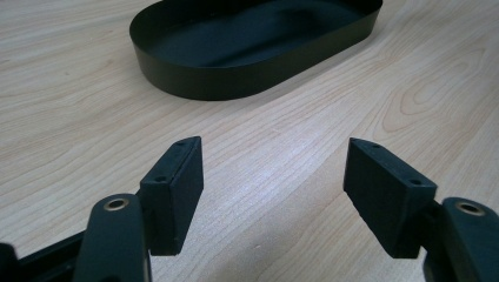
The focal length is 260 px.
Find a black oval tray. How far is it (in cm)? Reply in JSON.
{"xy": [220, 48], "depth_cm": 26.0}
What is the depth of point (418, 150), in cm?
17.6
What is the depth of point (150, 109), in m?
0.20
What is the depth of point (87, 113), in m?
0.19
